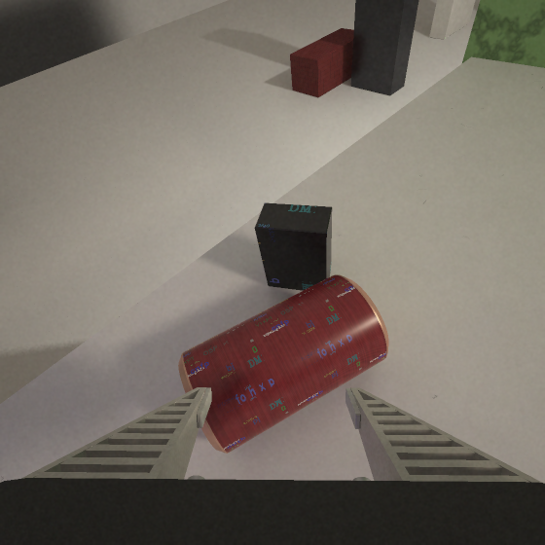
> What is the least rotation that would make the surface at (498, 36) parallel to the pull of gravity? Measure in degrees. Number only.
0
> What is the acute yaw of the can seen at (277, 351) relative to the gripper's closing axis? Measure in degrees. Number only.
28
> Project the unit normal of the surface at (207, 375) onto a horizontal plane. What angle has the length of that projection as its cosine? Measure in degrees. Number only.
86
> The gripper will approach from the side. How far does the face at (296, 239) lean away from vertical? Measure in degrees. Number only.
0
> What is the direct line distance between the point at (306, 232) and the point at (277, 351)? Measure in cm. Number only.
8.9
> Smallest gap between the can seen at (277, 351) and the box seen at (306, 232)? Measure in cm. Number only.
1.5
